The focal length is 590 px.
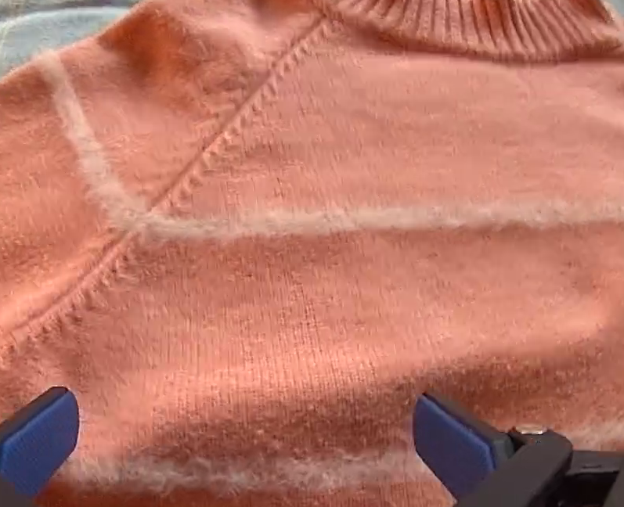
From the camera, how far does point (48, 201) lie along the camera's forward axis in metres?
0.200

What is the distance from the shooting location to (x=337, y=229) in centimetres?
20.4

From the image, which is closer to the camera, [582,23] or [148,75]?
[148,75]

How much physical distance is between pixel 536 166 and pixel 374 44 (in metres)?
0.094

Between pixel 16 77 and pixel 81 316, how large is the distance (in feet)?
0.411

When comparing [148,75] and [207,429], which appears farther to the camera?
[148,75]

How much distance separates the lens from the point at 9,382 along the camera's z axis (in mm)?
151

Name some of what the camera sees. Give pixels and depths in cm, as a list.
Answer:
- salmon-orange knit sweater (409, 170): 22.4 cm

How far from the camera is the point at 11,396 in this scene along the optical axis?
0.489 ft

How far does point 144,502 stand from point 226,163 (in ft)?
0.411

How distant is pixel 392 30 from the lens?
0.864ft

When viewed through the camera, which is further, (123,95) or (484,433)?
(123,95)

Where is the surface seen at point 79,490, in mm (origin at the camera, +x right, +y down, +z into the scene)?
(-65, 68, 147)

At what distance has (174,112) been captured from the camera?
231 millimetres

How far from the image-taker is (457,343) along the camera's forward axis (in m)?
0.182

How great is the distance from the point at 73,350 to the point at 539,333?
151 millimetres

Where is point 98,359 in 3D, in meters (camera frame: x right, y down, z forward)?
(-0.064, 0.032, 0.167)

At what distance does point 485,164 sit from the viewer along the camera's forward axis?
22.7cm
